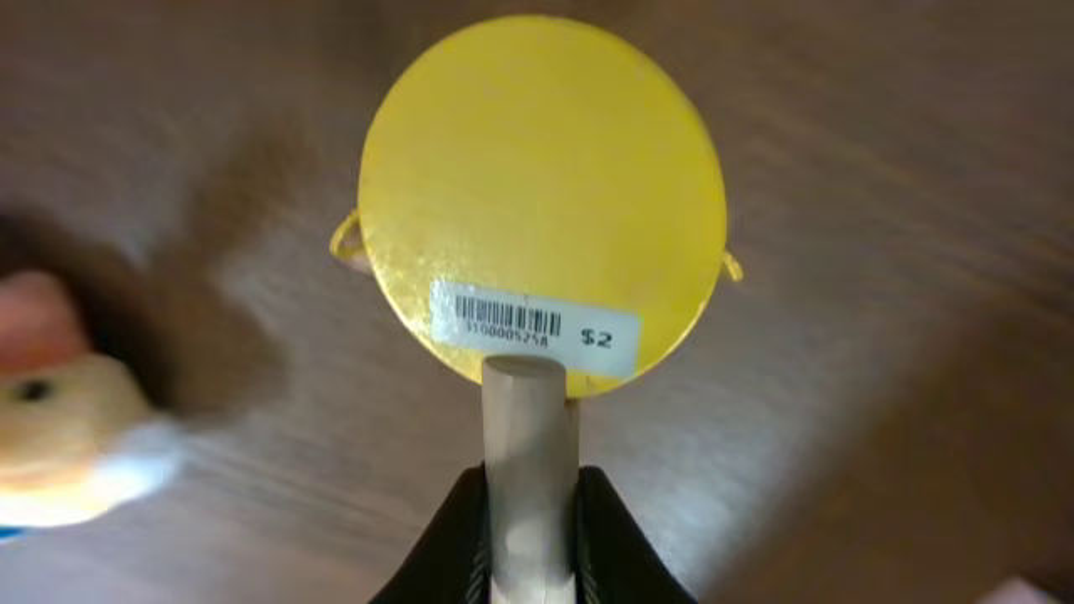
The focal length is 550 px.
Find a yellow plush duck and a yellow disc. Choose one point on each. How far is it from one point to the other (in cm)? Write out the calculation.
Yellow plush duck: pixel (91, 450), depth ≈ 14.9 cm
Yellow disc: pixel (542, 212), depth ≈ 7.0 cm
Offset in the image plane ≈ 13.5 cm
Depth offset = 14.9 − 7.0 = 7.9 cm
Total distance = √(offset in the image plane² + depth offset²) = √(13.5² + 7.9²) = 15.6 cm
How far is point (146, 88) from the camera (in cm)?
15.3
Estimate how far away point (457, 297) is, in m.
0.076
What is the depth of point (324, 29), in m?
0.145
